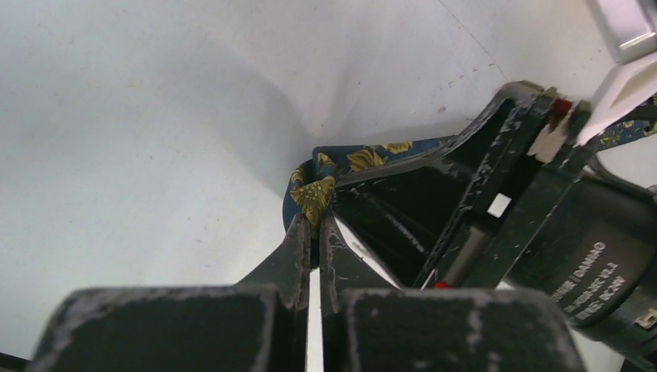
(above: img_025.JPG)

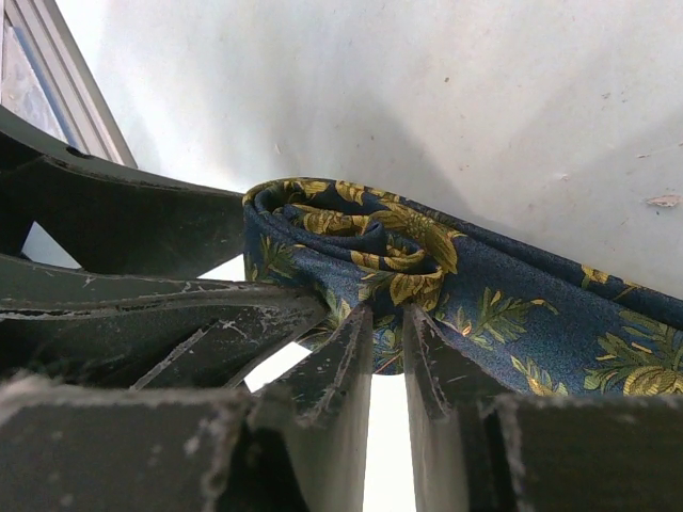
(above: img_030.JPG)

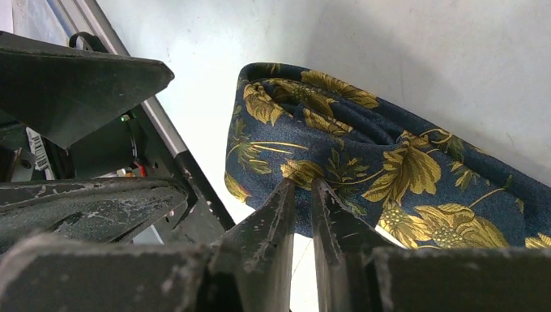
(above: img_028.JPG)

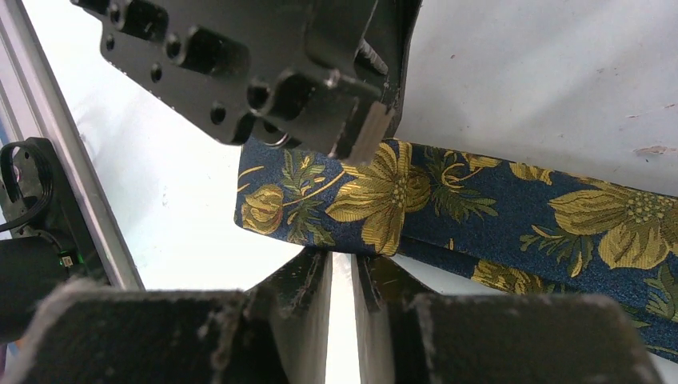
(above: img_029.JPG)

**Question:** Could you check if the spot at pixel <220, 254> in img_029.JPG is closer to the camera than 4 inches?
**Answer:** no

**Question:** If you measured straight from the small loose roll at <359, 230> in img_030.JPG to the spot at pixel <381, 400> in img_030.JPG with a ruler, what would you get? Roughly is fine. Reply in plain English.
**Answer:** The distance is about 3 inches.

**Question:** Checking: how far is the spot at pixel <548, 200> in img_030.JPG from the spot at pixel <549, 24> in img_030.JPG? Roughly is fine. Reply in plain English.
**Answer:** I'd say 2 inches.

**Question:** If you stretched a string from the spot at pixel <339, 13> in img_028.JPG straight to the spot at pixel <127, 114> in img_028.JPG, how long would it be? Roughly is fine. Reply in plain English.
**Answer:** My estimate is 9 inches.

